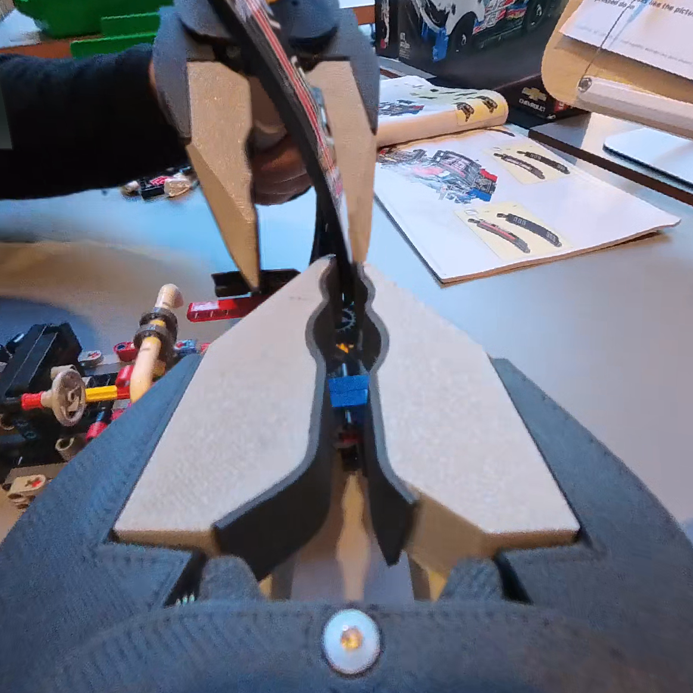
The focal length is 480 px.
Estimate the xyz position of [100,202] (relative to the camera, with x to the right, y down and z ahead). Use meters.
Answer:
(-0.239, -0.143, 0.458)

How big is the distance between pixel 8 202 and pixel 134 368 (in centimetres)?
40.6

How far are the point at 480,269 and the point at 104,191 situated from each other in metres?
0.380

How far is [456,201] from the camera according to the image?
0.406 meters

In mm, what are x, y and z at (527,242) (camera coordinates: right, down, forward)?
(135, -80, 352)

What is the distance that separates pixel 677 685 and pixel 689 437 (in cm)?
21.4

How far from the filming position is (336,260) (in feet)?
0.425

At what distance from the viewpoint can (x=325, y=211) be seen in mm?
119

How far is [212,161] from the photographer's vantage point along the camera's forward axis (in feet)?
0.604

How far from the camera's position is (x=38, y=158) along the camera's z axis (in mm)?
335

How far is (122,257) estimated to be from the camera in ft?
1.245

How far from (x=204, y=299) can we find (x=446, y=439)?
28.1 cm

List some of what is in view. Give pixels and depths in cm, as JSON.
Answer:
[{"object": "black strip", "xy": [272, 37], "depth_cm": 9.9}, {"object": "table", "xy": [644, 359], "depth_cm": 26.3}, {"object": "open instruction booklet", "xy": [520, 204], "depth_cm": 39.7}]

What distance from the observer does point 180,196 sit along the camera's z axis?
0.458m

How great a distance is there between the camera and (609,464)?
0.248ft
